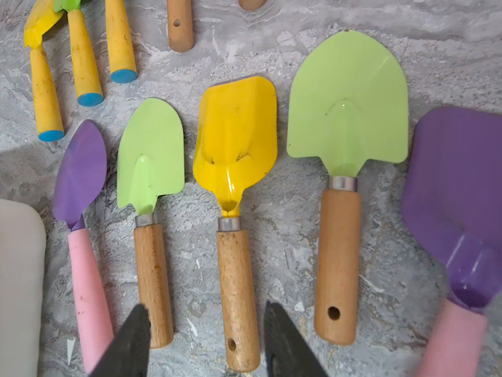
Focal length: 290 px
Input: What vertical direction in the picture is the shovel at pixel (349, 100) from the light green pointed spade at pixel (152, 160), up or down?
[1] down [2] up
Output: 2
Input: In this photo, is the gripper on the right or the left side of the light green pointed spade at pixel (152, 160)?
[1] right [2] left
Output: 1
Input: Which way must the light green pointed spade at pixel (152, 160) move to reach the shovel at pixel (349, 100), left or right?
[1] right [2] left
Output: 1
